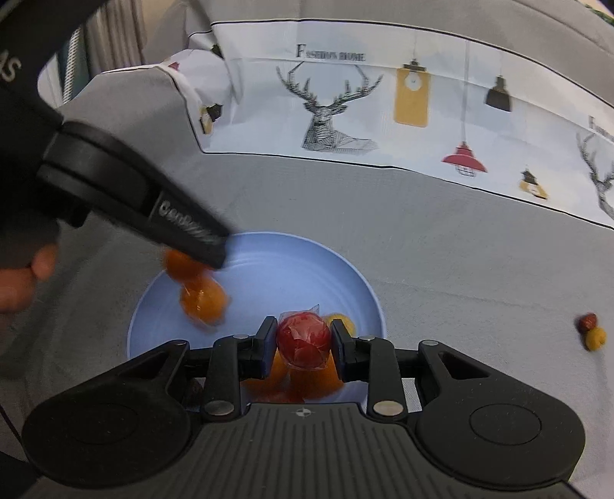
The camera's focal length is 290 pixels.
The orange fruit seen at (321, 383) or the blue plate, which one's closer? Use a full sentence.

Comparing how far the blue plate and the orange fruit seen at (321, 383) are from the camera, the nearer is the orange fruit.

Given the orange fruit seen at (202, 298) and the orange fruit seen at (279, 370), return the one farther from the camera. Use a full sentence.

Measured from the camera, the farther of the orange fruit seen at (202, 298) and the orange fruit seen at (279, 370) is the orange fruit seen at (202, 298).

